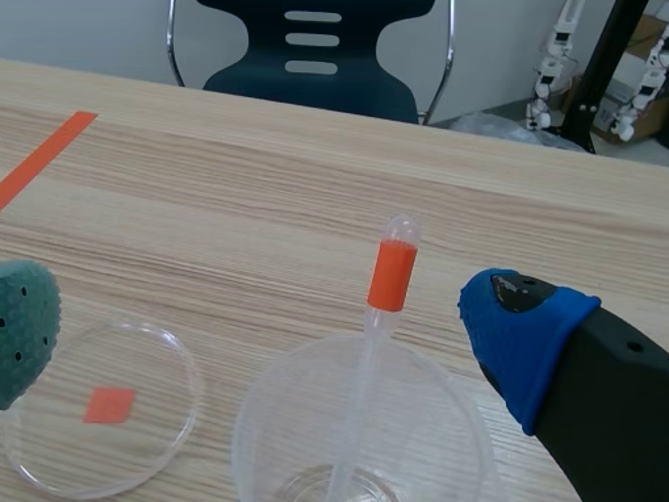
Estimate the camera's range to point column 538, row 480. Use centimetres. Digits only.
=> 23.8
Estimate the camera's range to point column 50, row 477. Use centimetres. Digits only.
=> 21.9
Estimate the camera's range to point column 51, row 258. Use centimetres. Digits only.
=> 31.1
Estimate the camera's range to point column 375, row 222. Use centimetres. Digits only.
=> 35.3
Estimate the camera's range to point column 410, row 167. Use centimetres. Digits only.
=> 39.9
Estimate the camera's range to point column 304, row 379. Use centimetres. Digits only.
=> 26.6
